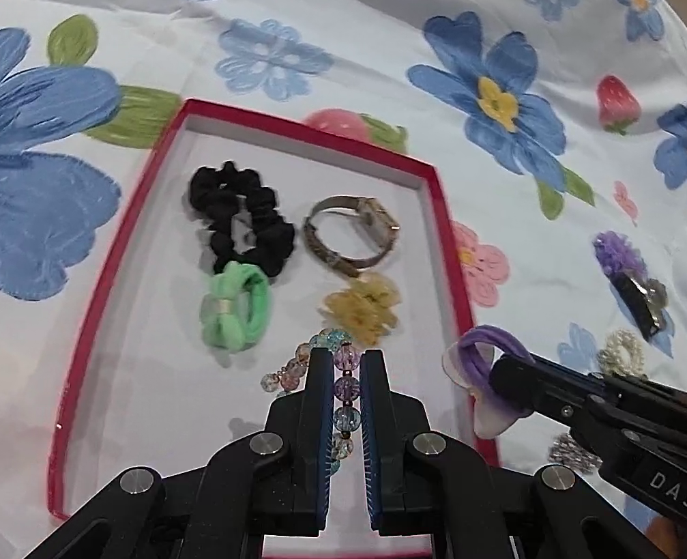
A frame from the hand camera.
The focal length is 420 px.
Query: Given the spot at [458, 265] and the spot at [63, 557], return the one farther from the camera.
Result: The spot at [458, 265].
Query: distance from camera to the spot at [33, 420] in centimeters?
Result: About 14.6 centimeters.
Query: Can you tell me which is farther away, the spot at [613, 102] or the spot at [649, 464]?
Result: The spot at [613, 102].
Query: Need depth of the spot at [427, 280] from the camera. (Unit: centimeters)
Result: About 29.9 centimeters.
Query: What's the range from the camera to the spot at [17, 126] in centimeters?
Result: About 20.8 centimeters.
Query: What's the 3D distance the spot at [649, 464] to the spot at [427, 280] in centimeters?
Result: About 21.0 centimeters.
